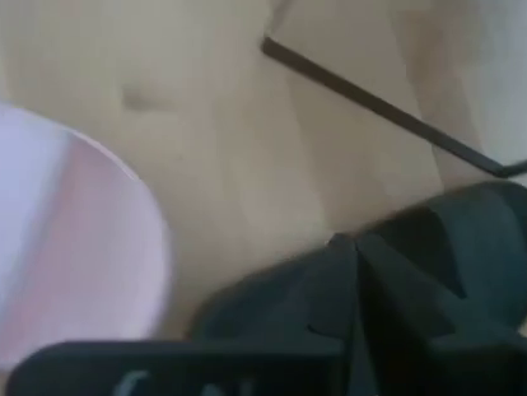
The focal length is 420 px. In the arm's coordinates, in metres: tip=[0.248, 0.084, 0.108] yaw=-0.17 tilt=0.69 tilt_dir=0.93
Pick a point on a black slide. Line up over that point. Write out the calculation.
Black slide: at (476, 248)
Spot straight below the gripper: (263, 269)
Gap right in the image ≈ 0.112 m
Gap up in the image ≈ 0.012 m
Image right, in the arm's axes = (cos(yaw), sin(yaw)) = (cos(-0.17), sin(-0.17)) = (0.986, -0.169)
Image up, in the arm's axes = (-sin(yaw), cos(yaw)) = (0.169, 0.986)
Move = gap right * image right + gap up * image up = 0.112 * (0.986, -0.169) + 0.012 * (0.169, 0.986) = (0.112, -0.007) m
Goal = tip + move = (0.248, 0.084) + (0.112, -0.007) = (0.360, 0.077) m
Length of the move = sqrt(0.112^2 + (-0.007)^2) = 0.112 m
Lined up already (within 0.02 m)? 0.112 >= 0.02, so no
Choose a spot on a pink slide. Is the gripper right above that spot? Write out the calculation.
Pink slide: at (32, 236)
Spot straight below the gripper: (263, 269)
Gap right in the image ≈ -0.094 m
Gap up in the image ≈ 0.008 m
Image right, in the arm's axes = (cos(yaw), sin(yaw)) = (cos(-0.17), sin(-0.17)) = (0.986, -0.169)
Image up, in the arm's axes = (-sin(yaw), cos(yaw)) = (0.169, 0.986)
Move = gap right * image right + gap up * image up = -0.094 * (0.986, -0.169) + 0.008 * (0.169, 0.986) = (-0.091, 0.024) m
Goal = tip + move = (0.248, 0.084) + (-0.091, 0.024) = (0.157, 0.108) m
Length of the move = sqrt((-0.091)^2 + 0.024^2) = 0.094 m
Lined up (within 0.02 m)? 0.094 >= 0.02, so no
